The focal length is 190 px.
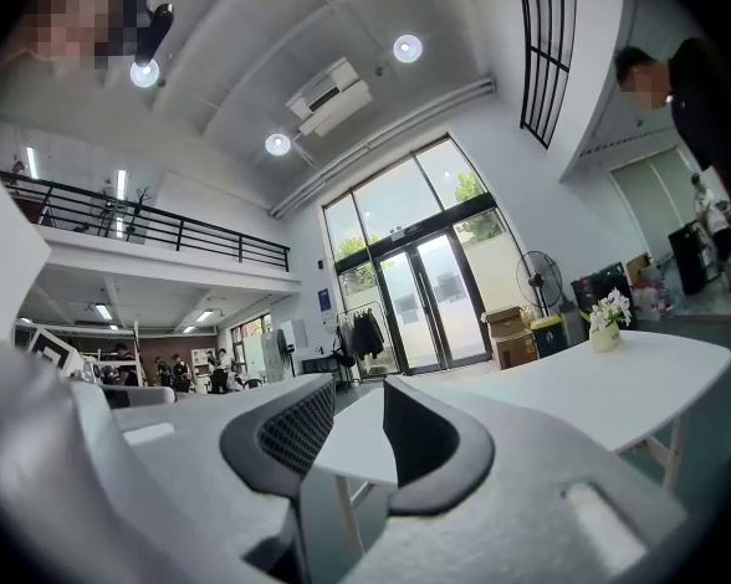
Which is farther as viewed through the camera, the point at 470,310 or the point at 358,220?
the point at 358,220

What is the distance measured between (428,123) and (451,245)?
9.200 ft

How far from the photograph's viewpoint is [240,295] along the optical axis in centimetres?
435.7

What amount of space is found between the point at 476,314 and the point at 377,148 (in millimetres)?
4060

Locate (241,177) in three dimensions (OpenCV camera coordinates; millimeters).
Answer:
(-3264, -3041, 3930)

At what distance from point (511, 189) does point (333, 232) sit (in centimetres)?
386.5

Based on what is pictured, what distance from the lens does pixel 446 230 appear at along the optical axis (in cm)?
323.1

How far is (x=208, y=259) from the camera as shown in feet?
8.757

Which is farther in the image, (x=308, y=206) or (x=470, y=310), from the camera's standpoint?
(x=308, y=206)

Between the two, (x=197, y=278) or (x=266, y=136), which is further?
(x=266, y=136)

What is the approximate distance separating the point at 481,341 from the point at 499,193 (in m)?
2.479

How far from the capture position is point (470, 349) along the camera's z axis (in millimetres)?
2943

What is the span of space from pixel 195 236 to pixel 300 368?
11.196 ft

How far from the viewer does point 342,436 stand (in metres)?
0.501

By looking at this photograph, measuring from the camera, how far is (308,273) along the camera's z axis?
442.4cm

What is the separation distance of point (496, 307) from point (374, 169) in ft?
12.582

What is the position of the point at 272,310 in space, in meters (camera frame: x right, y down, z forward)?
(-2.633, 0.530, 5.023)

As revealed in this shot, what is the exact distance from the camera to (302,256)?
458.1cm

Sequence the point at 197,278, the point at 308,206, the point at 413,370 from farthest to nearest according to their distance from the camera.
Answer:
the point at 308,206
the point at 413,370
the point at 197,278

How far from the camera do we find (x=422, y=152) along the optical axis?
352.3 centimetres

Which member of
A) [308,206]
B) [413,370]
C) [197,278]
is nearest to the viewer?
[197,278]

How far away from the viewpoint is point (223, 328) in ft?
19.747

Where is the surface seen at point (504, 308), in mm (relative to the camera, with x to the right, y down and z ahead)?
(1962, 251, 2352)
